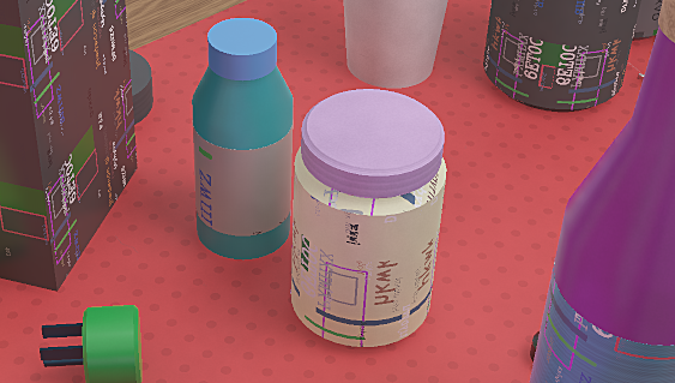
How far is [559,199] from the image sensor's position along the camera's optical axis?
0.631 meters

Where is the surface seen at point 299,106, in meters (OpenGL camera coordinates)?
(-0.021, 0.047, -0.685)

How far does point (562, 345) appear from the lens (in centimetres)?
41.9

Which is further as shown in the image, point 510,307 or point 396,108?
point 510,307

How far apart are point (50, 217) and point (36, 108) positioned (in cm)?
5.9

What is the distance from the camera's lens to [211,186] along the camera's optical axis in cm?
56.4

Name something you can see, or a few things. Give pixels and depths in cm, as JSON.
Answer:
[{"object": "charger", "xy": [101, 347], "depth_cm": 50.0}, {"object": "box", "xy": [34, 66], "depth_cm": 49.2}]

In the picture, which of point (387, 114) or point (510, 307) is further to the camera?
point (510, 307)

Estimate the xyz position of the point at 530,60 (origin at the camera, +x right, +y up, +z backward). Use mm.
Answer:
(104, 70, -669)

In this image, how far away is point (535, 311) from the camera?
56.9 cm

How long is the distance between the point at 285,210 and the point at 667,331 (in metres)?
0.234

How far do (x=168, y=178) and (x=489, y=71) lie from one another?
0.195 m

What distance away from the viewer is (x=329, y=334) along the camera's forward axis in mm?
539

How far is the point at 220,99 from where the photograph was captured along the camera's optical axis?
0.537m

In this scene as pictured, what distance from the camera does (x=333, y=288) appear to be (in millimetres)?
521

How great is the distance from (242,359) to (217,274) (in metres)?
0.055

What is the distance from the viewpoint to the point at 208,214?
57.7 centimetres
